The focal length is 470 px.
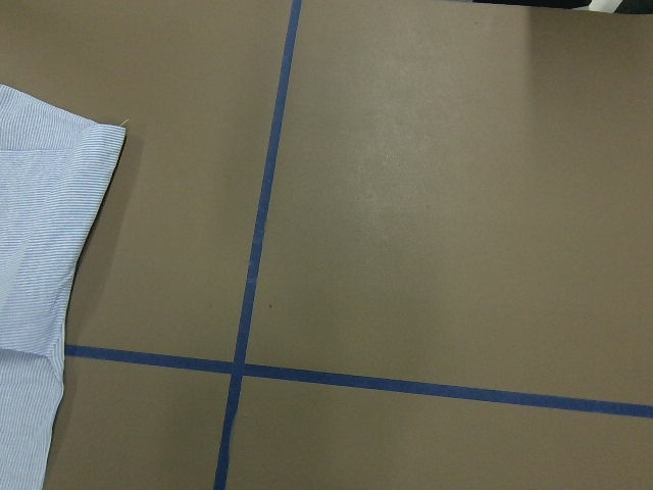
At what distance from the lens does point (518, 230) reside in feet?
1.432

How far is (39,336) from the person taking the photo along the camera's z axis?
1.338 ft

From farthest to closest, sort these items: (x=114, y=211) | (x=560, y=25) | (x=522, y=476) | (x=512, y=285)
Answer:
(x=560, y=25), (x=114, y=211), (x=512, y=285), (x=522, y=476)

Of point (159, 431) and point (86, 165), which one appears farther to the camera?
point (86, 165)

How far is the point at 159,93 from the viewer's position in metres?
0.485

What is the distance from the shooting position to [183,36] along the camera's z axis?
1.649 ft

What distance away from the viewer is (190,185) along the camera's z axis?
0.457 metres

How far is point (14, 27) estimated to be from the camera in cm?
51.2

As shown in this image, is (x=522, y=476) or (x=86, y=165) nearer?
(x=522, y=476)

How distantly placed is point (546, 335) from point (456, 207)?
0.450ft

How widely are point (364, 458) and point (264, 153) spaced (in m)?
0.291

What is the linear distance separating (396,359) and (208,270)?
187 millimetres

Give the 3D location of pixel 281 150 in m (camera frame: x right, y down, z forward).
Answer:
(-0.046, -0.091, 0.464)

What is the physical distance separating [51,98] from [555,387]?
558mm

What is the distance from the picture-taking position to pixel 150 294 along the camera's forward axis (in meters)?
0.429

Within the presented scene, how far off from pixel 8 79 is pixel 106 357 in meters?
0.319

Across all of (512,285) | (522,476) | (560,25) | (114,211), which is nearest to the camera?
(522,476)

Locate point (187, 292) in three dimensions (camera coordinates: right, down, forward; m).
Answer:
(-0.128, 0.045, 0.429)

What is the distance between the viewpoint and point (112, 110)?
482 millimetres

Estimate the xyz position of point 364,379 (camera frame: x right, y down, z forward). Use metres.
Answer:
(0.032, 0.116, 0.405)

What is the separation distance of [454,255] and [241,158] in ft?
0.735

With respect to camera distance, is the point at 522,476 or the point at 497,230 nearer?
the point at 522,476

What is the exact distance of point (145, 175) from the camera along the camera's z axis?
462 mm
